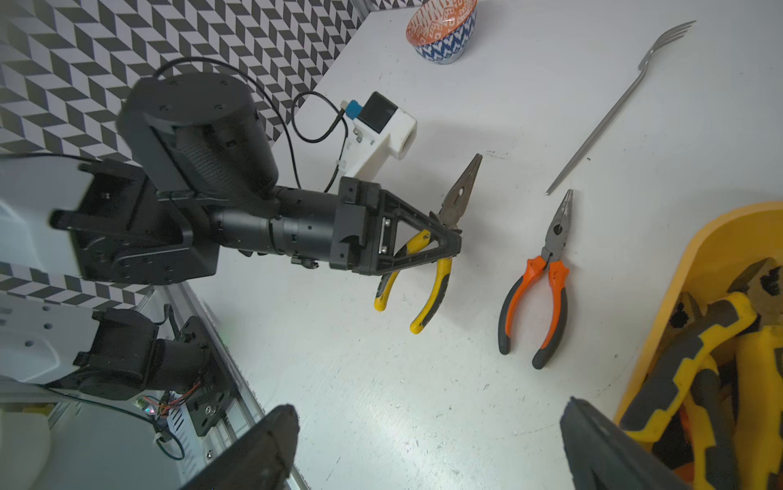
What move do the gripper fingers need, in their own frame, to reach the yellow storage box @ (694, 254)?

right 17.8 cm, up 1.2 cm, forward 9.6 cm

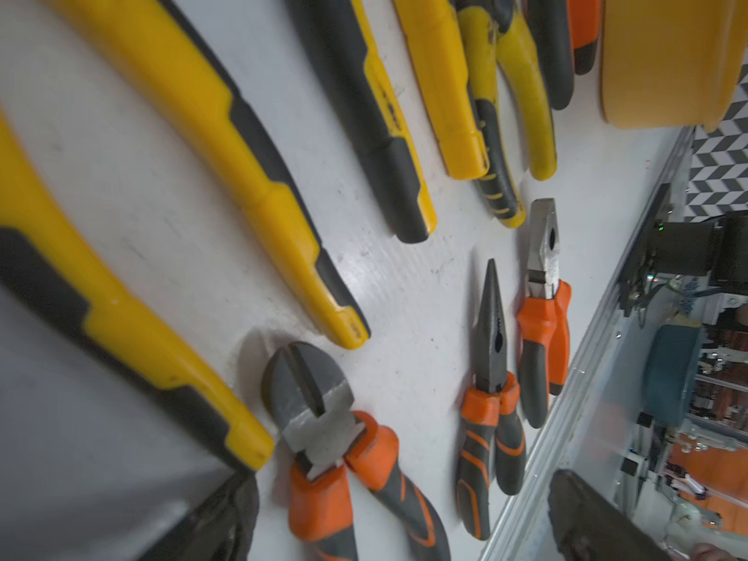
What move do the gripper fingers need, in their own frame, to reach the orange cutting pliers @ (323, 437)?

left 2.0 cm, up 0.6 cm, forward 0.9 cm

